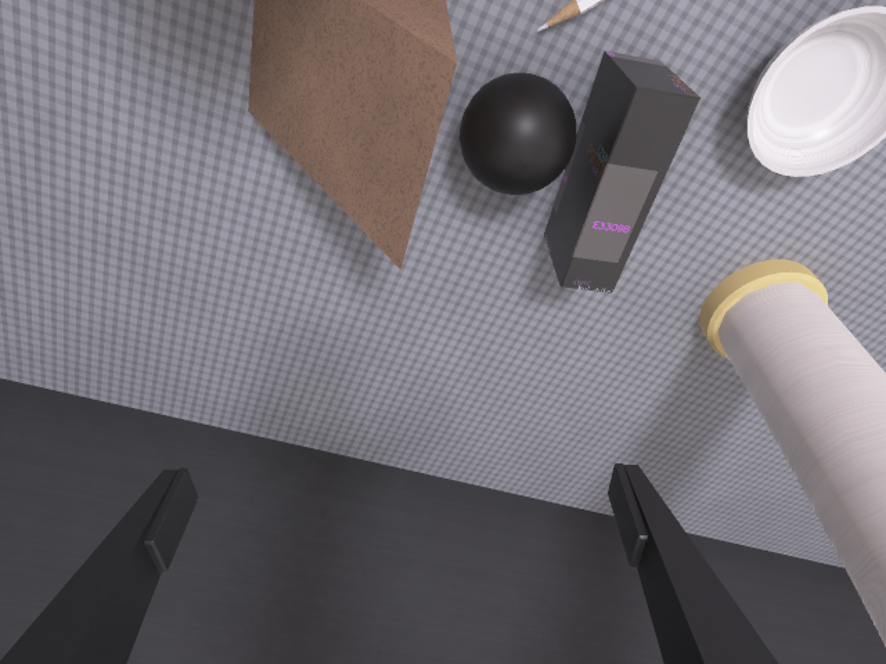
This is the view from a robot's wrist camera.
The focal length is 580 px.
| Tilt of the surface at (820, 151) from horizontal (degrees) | 54 degrees |
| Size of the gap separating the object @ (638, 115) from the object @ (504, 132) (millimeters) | 12 mm |
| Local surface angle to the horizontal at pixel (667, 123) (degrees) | 0 degrees |
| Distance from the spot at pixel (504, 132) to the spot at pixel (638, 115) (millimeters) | 69 mm |
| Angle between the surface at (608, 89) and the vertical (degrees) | 0 degrees |
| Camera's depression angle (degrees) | 49 degrees |
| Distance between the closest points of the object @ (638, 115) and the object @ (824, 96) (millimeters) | 49 mm |
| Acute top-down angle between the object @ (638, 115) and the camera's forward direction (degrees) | 12 degrees |
